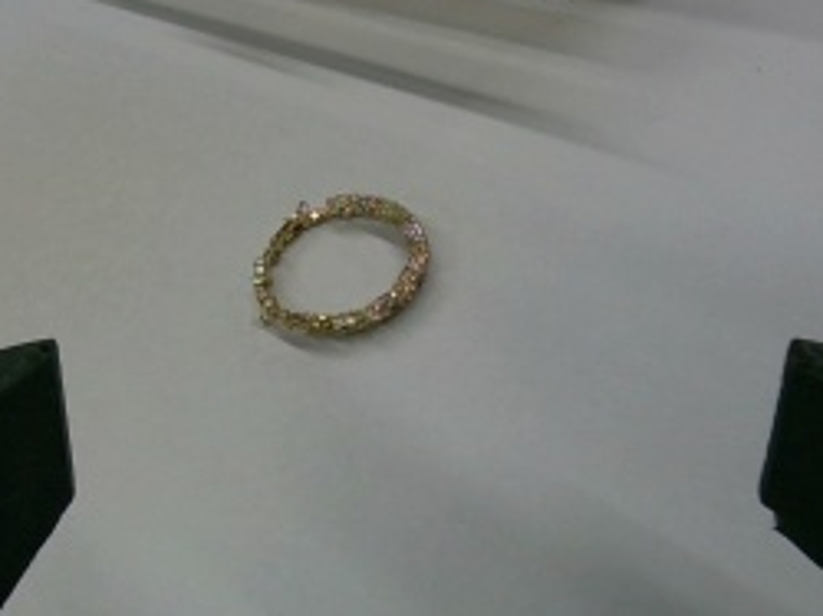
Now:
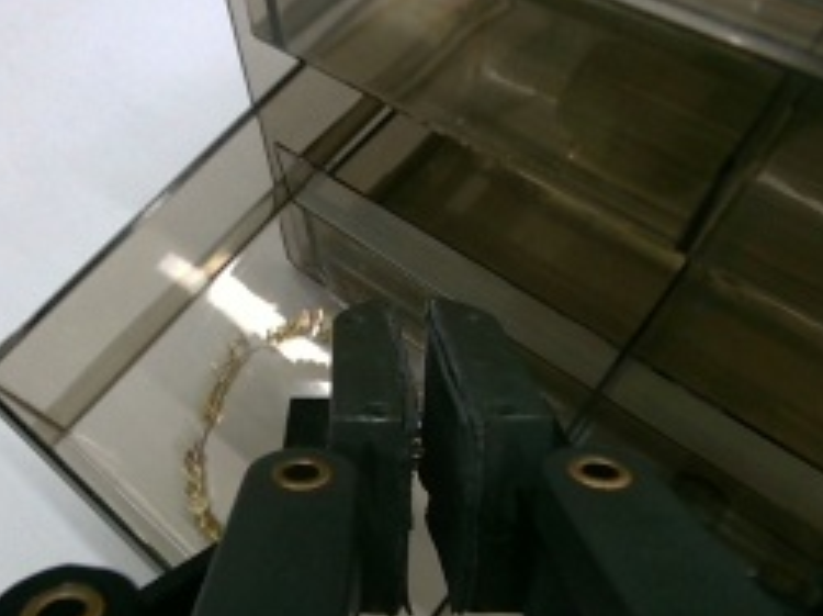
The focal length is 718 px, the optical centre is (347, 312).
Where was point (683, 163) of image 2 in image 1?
moved
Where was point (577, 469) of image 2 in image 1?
on the gripper
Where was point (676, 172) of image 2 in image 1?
moved
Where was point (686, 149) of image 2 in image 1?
moved
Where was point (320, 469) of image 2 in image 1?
on the gripper
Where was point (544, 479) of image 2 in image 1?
on the gripper
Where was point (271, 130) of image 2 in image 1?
out of view
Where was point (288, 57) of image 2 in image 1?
out of view
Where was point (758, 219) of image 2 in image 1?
out of view
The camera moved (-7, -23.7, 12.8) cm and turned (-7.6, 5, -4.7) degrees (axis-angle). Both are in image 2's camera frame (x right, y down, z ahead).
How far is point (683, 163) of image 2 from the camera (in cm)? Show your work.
Match in image 1: it moved, so can't triangulate
Depth by eye: about 8.2 cm
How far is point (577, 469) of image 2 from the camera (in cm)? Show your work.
Match in image 1: it moves with the camera, so can't triangulate
Depth by eye: about 7.0 cm
